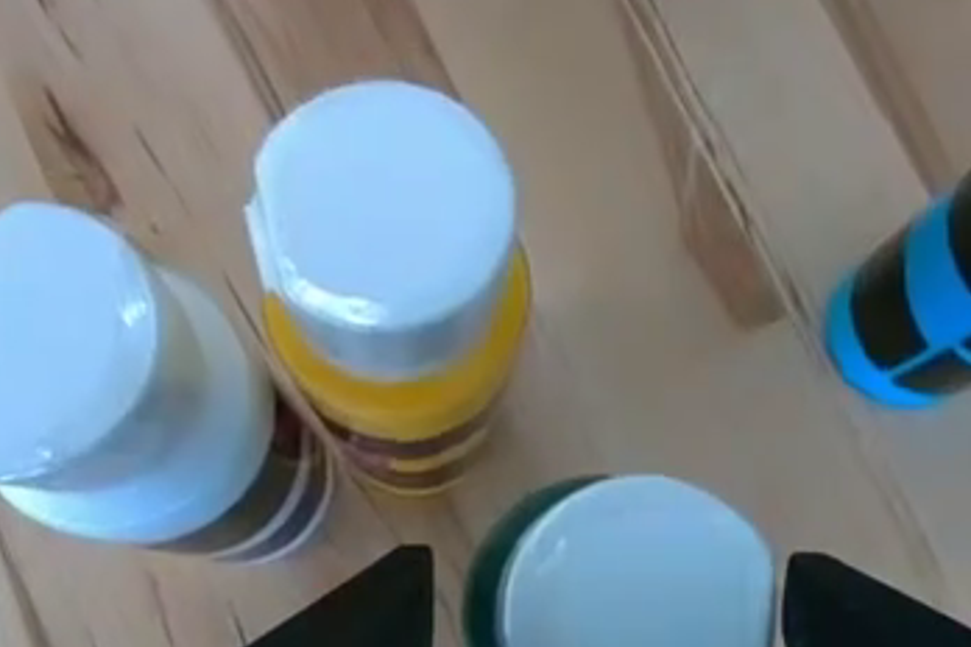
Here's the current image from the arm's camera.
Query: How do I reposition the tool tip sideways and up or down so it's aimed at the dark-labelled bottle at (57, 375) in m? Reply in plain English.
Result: In its own frame, the gripper should go toward the dark-labelled bottle at (57, 375) by 0.054 m to the left and 0.034 m up.
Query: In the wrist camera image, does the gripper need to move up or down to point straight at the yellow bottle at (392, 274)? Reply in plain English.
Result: To point right at the yellow bottle at (392, 274), the image-frame shift for the gripper is up.
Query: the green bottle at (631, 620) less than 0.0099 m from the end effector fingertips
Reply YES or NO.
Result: NO.
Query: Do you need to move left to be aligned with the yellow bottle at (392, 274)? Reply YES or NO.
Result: YES.
